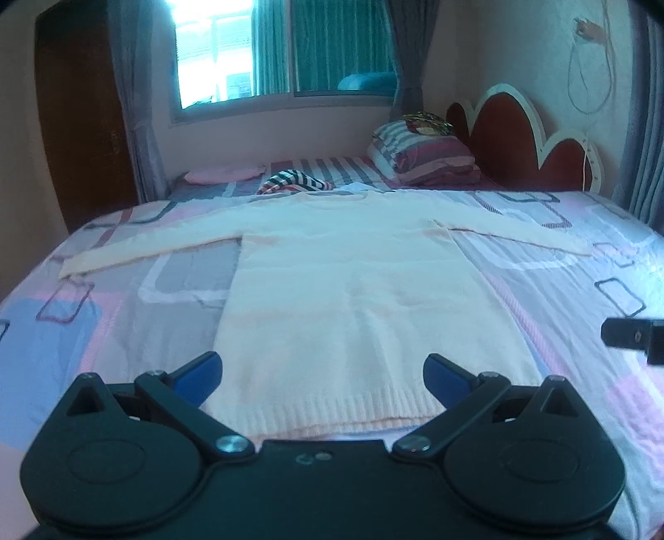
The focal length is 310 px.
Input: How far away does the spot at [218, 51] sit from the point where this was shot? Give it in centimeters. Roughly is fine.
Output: The spot at [218, 51] sits about 165 cm away.
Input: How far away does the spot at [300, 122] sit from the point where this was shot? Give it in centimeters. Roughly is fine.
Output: The spot at [300, 122] sits about 190 cm away.
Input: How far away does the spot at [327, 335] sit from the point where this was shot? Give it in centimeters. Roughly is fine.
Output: The spot at [327, 335] sits about 35 cm away.
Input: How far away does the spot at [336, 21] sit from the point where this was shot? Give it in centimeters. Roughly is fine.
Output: The spot at [336, 21] sits about 164 cm away.
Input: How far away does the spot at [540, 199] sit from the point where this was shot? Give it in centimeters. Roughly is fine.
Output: The spot at [540, 199] sits about 73 cm away.
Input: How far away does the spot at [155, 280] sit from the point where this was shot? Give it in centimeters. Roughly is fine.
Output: The spot at [155, 280] sits about 44 cm away.
